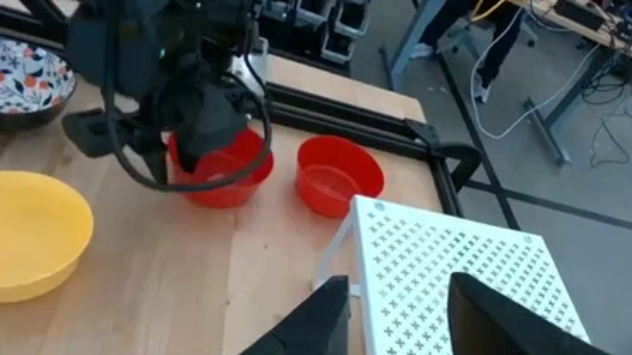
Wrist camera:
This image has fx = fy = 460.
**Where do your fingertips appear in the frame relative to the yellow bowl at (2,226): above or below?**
The fingertips appear below the yellow bowl at (2,226) in the frame.

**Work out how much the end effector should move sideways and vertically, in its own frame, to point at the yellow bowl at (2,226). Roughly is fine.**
Move 13 in left and 4 in down.

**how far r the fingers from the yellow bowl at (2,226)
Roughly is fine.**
Something like 17 in.

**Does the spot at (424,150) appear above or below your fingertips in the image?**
In the image, the spot at (424,150) is above the fingertips.

